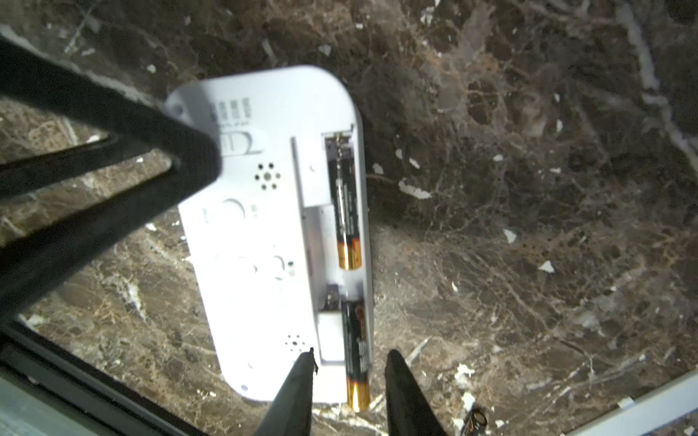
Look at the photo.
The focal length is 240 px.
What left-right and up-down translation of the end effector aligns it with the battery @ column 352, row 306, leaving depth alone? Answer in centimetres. 0 right / 1 up
